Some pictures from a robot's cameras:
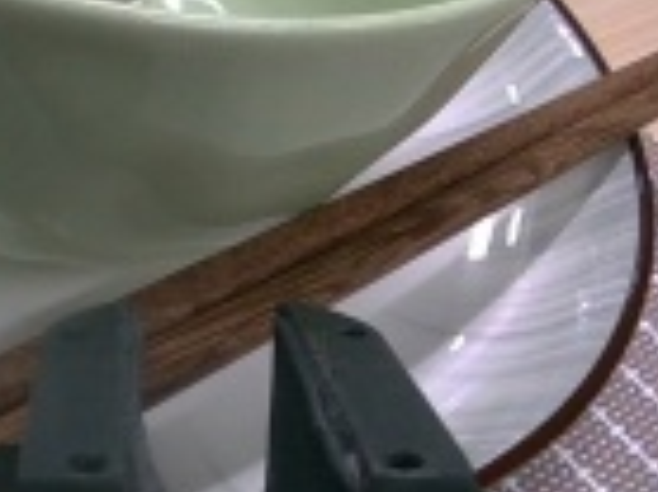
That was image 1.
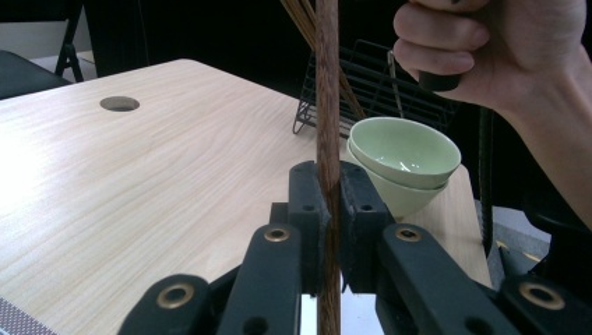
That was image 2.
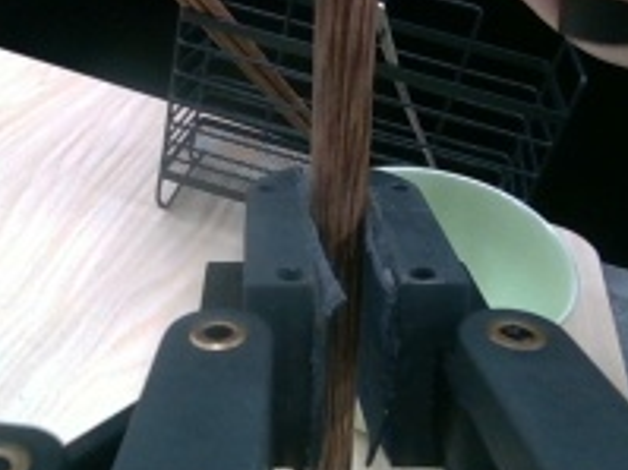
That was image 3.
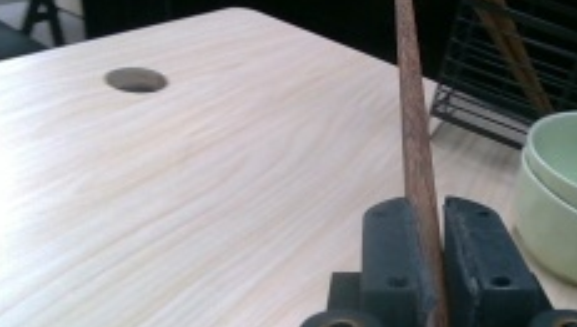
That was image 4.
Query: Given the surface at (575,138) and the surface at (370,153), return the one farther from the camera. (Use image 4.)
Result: surface at (370,153)
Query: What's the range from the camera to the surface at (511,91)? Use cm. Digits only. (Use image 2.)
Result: 18.8
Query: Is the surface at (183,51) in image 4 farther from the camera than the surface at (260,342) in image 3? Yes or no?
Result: yes
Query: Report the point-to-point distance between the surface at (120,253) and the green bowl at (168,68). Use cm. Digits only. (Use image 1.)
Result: 2.8
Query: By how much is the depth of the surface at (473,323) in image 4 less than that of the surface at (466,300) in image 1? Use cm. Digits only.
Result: 10.0
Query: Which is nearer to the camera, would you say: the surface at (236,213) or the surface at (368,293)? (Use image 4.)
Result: surface at (368,293)
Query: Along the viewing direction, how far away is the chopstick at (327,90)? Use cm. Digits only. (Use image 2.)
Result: 9.7
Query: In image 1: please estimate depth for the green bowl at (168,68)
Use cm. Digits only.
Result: 9.6
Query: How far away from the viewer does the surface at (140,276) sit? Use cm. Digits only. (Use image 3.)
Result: 36.5
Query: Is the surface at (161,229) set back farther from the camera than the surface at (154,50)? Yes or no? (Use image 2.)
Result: no
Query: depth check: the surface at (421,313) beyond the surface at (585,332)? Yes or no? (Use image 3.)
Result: no
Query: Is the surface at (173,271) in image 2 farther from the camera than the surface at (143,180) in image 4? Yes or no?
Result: no
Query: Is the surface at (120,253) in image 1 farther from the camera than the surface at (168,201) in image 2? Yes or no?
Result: no
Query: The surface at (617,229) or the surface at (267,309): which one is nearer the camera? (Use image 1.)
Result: surface at (267,309)
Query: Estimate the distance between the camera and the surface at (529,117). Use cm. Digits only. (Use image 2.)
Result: 19.8
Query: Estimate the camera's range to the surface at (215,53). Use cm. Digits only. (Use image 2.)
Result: 130.5
